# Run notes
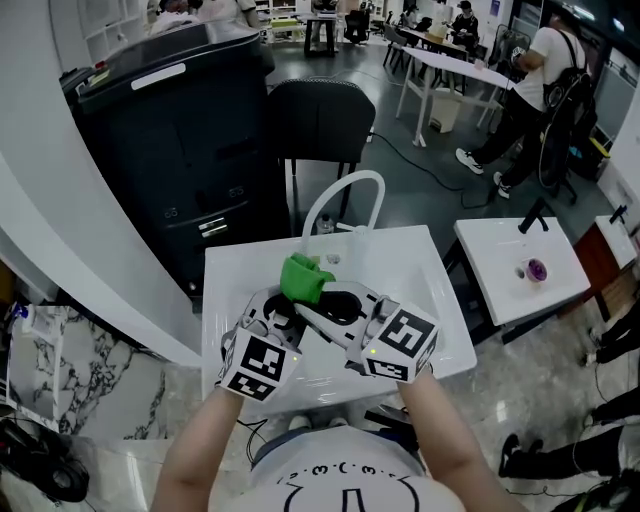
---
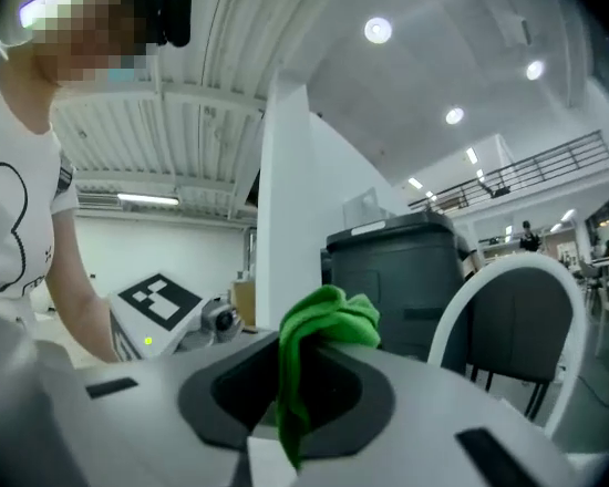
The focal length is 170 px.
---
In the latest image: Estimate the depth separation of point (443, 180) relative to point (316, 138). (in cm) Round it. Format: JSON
{"estimate_cm": 197}
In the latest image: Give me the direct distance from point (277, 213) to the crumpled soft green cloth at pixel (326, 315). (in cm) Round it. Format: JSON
{"estimate_cm": 64}
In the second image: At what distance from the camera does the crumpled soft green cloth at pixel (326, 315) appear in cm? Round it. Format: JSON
{"estimate_cm": 9}
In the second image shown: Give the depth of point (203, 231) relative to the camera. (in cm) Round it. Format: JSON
{"estimate_cm": 367}
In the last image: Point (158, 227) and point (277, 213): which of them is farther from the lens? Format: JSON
{"estimate": "point (158, 227)"}
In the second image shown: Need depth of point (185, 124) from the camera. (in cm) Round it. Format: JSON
{"estimate_cm": 150}
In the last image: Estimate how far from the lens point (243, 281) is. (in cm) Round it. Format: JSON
{"estimate_cm": 163}
